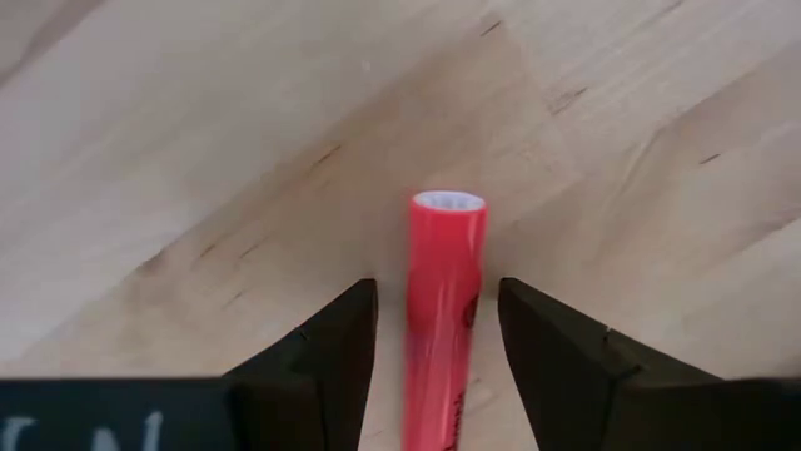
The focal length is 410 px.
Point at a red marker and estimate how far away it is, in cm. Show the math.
Pixel: (446, 301)
Edge pixels: (407, 320), (472, 322)
Apparent span = √((472 − 407)² + (322 − 320)²) = 65 px
Physical span ≈ 1.6 cm
Distance = focal length × physical span / apparent span = 410 × 1.6 / 65 = 10.1 cm
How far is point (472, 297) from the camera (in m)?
0.10
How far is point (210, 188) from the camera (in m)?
0.10
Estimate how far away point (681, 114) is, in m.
0.10
